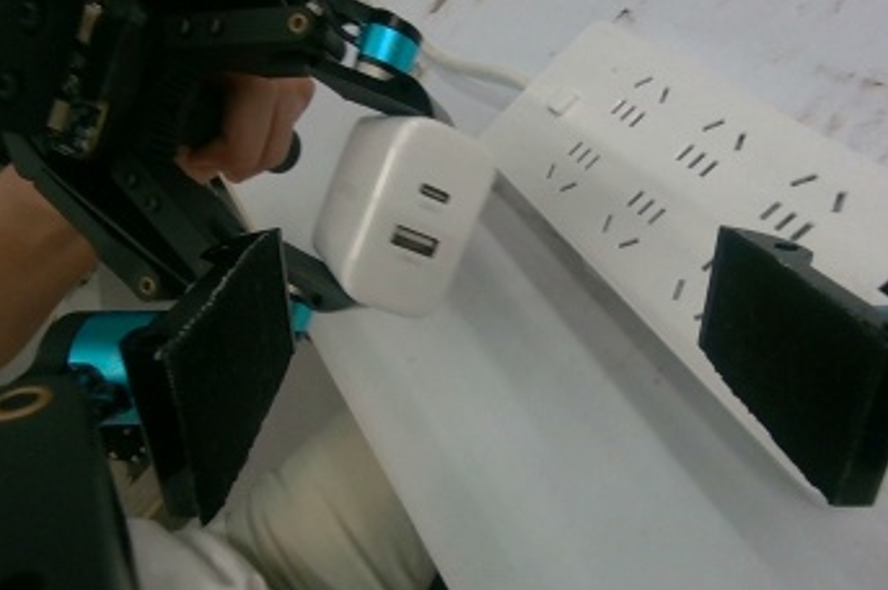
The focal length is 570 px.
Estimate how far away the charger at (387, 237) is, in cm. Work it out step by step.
Actual size ≈ 4.8 cm
Endpoints: (360, 303), (437, 122)
Apparent size = √((437 - 360)² + (303 - 122)²) = 197 px
Depth = focal length · actual size / apparent size = 570 · 4.8 / 197 = 13.9 cm
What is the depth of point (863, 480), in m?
0.077
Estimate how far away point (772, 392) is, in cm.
9.1
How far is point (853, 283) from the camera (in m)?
0.166
